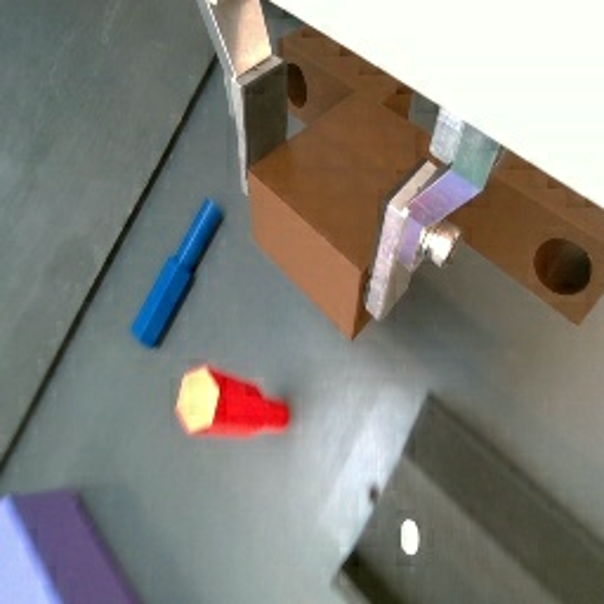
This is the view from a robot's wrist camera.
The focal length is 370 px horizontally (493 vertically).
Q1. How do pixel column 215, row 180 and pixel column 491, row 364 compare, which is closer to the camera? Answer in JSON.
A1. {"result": "pixel column 491, row 364"}

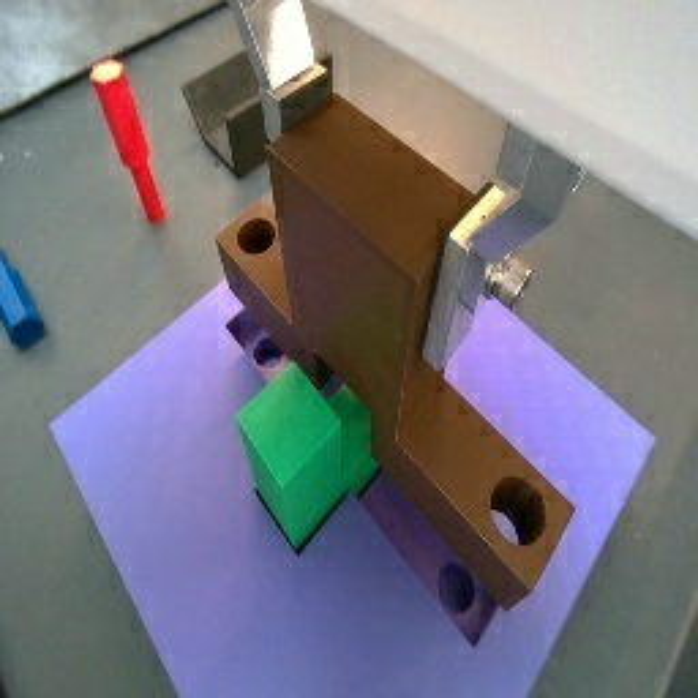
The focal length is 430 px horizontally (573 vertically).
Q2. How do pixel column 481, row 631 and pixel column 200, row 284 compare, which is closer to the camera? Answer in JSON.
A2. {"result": "pixel column 481, row 631"}

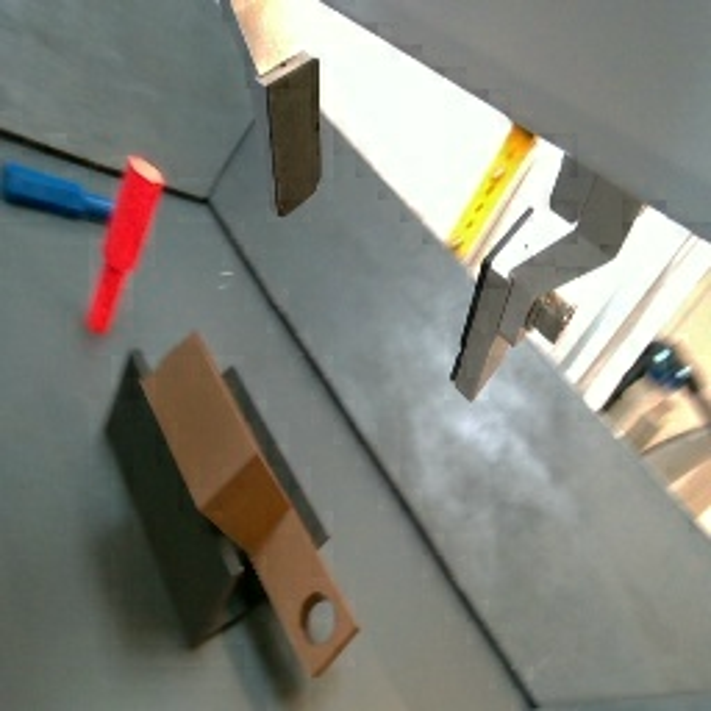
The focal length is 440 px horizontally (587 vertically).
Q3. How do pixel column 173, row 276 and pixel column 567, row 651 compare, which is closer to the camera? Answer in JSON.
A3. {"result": "pixel column 567, row 651"}

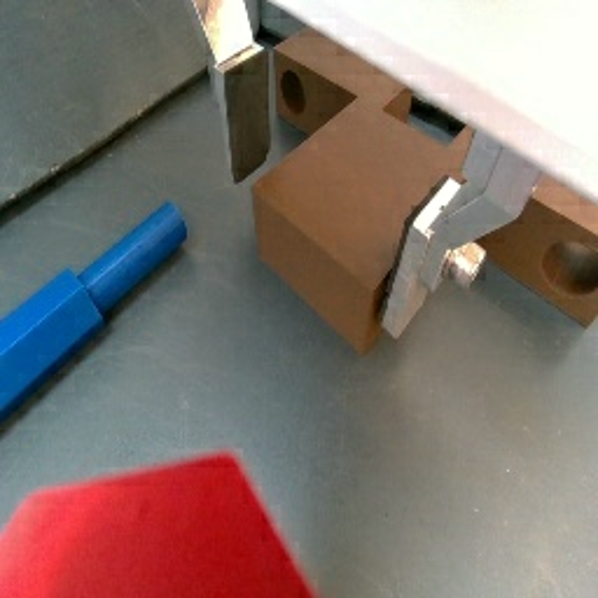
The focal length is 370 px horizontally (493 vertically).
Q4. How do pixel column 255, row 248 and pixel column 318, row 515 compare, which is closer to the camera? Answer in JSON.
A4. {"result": "pixel column 318, row 515"}

